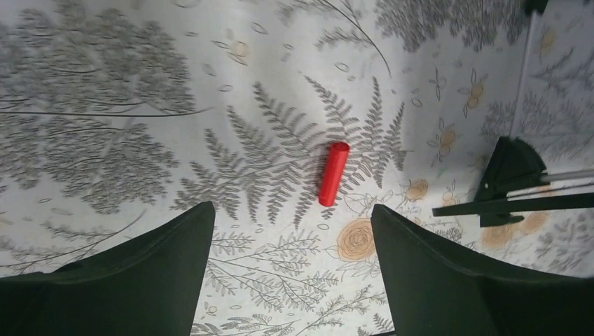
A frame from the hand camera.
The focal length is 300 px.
[request] Estimate depth: the spot at (464, 311).
1. 11cm 2. 7cm 3. 16cm 4. 4cm
[reply] 2. 7cm
[request] Depth-wise, which is further back, the red marker cap at pixel (333, 174) or the spot at (134, 143)?
1. the spot at (134, 143) 2. the red marker cap at pixel (333, 174)
[reply] 2. the red marker cap at pixel (333, 174)
[request] dist the spot at (478, 66) to the red marker cap at pixel (333, 174)?
1. 12cm 2. 6cm 3. 23cm 4. 45cm
[reply] 1. 12cm
[request] In this image, which is closer: the spot at (512, 99) or the spot at (23, 55)?
1. the spot at (512, 99) 2. the spot at (23, 55)
[reply] 2. the spot at (23, 55)
[request] For this photo, is the spot at (478, 66) or the spot at (109, 250) closer to the camera?
1. the spot at (478, 66) 2. the spot at (109, 250)
[reply] 2. the spot at (109, 250)
[request] Tell me if the spot at (176, 269) is nearer to the camera than 20cm.
1. No 2. Yes
[reply] 2. Yes
